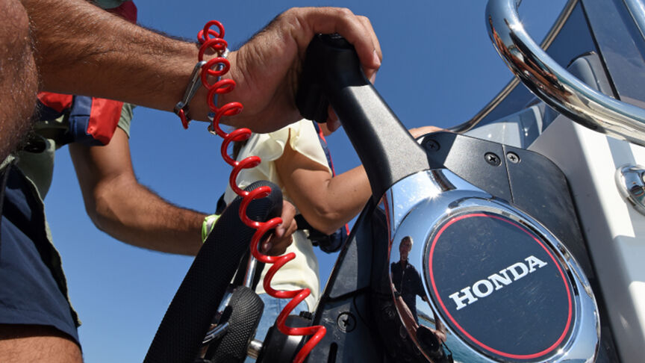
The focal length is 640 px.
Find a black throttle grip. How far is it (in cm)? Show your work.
Position in the image: (357, 112)
Edge pixels: (309, 43), (404, 176)
Size in the image = √((404 - 309)² + (176 - 43)²) = 163 px
Real size ≈ 16.5 cm
Distance = focal length · real size / size in the image = 640 · 16.5 / 163 = 64.8 cm
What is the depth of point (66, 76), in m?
0.793
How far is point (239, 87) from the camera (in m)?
0.842
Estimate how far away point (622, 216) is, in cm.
63.0
